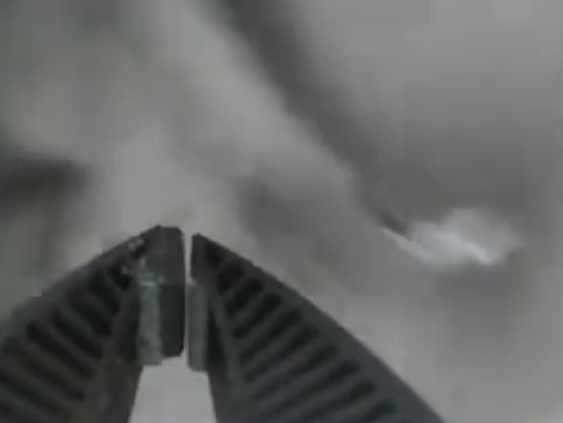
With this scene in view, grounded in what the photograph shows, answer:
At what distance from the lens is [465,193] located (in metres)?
0.191

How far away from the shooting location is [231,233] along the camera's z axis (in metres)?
0.193

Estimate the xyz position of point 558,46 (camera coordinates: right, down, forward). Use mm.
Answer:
(57, -34, 175)

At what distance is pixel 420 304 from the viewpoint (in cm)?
20.5

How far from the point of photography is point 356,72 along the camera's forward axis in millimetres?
176

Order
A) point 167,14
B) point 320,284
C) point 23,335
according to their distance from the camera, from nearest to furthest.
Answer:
point 23,335 → point 167,14 → point 320,284

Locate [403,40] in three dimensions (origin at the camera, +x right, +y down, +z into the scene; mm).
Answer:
(25, -35, 173)

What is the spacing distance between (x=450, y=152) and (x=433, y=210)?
1.5cm

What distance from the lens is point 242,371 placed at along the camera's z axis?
0.340 feet

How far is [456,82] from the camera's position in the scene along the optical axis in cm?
17.8

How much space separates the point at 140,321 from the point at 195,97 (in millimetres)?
69

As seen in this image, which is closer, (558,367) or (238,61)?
(238,61)

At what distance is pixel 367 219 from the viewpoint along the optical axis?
0.633 ft

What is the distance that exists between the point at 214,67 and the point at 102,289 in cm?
7.0

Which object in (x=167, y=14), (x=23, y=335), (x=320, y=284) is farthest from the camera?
(x=320, y=284)

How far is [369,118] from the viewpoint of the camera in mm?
181

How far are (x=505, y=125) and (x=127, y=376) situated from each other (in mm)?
105

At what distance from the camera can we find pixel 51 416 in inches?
3.68

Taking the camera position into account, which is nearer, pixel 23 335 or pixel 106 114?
pixel 23 335

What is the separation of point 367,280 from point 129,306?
96mm

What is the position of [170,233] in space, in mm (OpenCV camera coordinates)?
(-17, 3, 132)

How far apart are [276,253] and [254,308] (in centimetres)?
8.1
